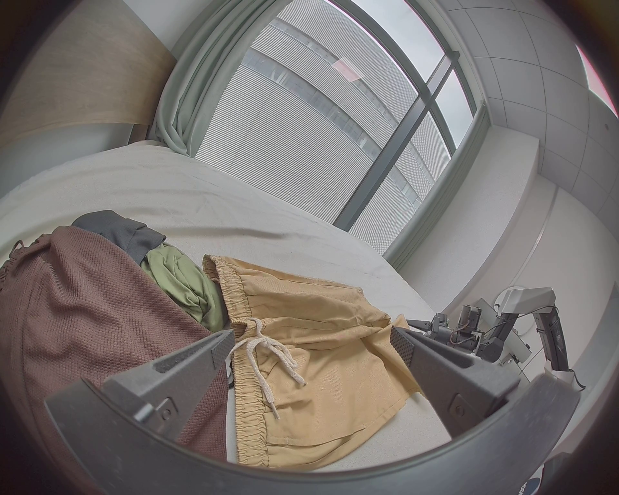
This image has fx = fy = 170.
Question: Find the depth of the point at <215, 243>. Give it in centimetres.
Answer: 33.1cm

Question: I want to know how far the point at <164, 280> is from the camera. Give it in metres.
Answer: 0.152m

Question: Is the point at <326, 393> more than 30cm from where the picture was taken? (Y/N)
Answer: N

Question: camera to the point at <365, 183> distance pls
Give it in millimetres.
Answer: 1386mm

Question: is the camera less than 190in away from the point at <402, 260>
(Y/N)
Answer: Y

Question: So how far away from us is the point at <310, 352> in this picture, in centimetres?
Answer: 23.1cm

